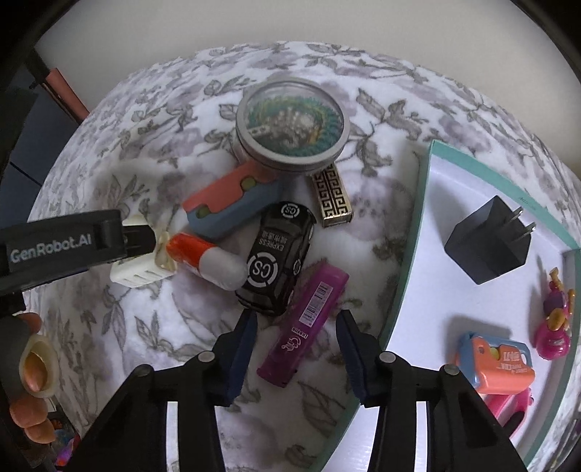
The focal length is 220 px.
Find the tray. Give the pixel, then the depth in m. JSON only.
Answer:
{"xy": [410, 254], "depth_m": 0.112}

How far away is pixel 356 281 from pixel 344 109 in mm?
110

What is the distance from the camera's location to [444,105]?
172 mm

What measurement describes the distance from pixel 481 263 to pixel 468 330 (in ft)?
0.156

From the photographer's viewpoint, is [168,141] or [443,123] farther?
[168,141]

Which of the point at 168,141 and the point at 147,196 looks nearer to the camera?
the point at 147,196

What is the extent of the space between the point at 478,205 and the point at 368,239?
0.109 metres

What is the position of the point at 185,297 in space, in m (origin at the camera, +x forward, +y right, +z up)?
(0.147, -0.080, -0.030)

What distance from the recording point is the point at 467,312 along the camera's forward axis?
117 millimetres

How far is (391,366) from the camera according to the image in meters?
0.067

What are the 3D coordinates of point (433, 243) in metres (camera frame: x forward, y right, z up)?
(0.134, 0.096, 0.008)

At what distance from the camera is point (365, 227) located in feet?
0.477

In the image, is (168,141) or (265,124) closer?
(265,124)

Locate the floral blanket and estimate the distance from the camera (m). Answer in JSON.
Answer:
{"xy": [145, 327], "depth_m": 0.144}

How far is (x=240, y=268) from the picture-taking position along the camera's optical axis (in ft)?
0.366

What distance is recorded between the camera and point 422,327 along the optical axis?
120 mm

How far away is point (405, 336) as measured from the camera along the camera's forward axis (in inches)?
4.75

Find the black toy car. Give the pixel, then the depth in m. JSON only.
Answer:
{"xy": [278, 258], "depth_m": 0.120}

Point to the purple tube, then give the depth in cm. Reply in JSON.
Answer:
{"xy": [303, 323], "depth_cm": 12.3}

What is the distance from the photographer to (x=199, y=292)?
14.7 centimetres

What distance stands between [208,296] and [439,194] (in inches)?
7.38
